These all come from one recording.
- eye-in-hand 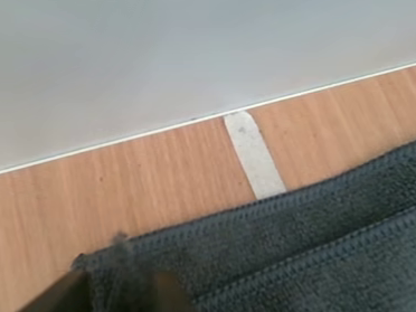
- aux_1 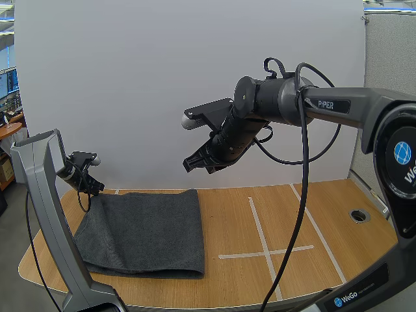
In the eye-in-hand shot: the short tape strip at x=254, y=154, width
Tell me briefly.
0.01 m wide.

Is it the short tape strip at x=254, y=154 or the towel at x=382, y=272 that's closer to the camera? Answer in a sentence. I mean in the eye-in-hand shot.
The towel sits closer.

